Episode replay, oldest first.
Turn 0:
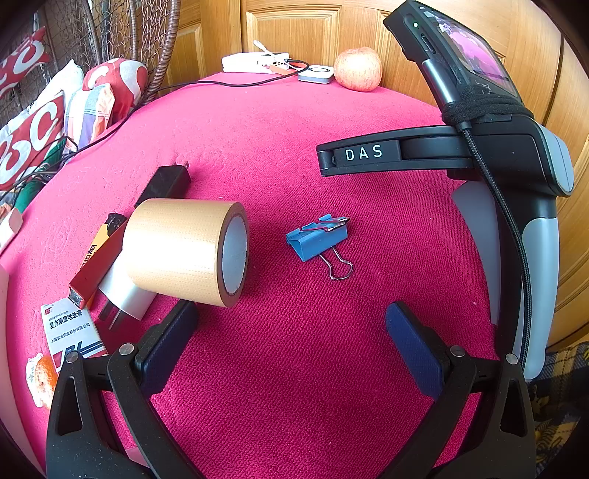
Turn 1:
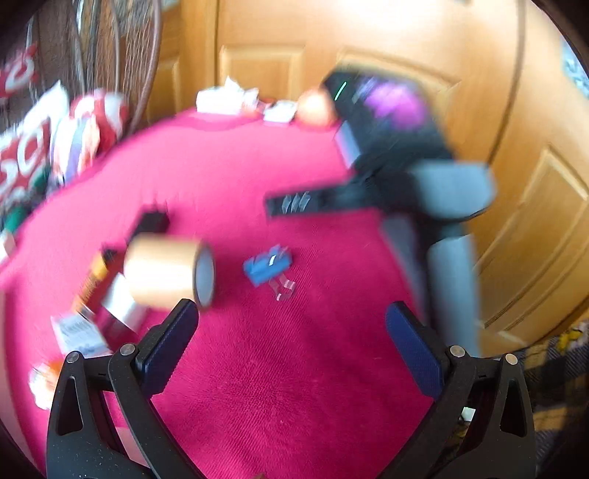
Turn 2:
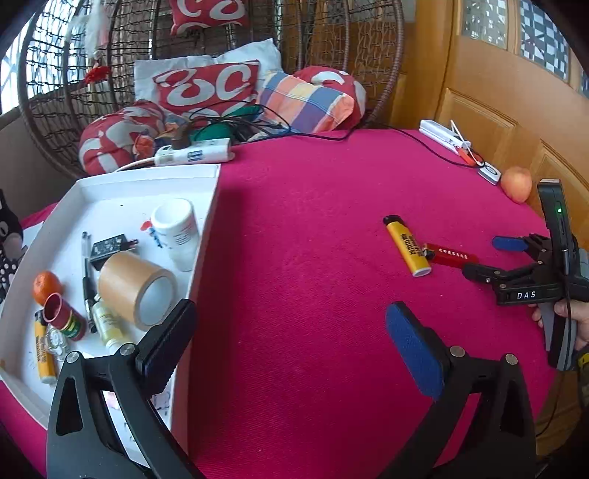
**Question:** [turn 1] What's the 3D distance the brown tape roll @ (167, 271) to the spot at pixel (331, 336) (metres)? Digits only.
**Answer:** 0.121

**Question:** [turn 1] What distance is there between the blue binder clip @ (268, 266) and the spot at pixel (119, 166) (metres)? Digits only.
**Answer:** 0.346

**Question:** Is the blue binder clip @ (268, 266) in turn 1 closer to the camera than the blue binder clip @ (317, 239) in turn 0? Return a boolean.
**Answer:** false

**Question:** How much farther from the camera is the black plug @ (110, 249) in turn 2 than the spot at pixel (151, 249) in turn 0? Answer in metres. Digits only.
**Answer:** 0.088

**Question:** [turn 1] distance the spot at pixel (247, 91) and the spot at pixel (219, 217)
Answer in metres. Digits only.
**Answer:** 0.434

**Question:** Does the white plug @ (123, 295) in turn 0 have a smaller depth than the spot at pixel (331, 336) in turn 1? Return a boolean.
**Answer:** true

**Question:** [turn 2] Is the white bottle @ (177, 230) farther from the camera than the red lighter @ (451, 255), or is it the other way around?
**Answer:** red lighter

